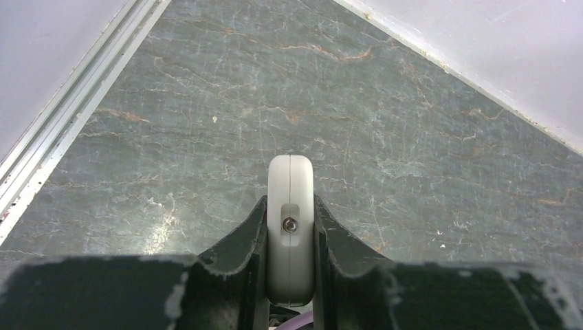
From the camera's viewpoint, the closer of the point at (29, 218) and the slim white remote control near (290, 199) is the slim white remote control near (290, 199).
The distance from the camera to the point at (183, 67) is 45.8 cm.
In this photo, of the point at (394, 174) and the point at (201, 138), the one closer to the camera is the point at (201, 138).
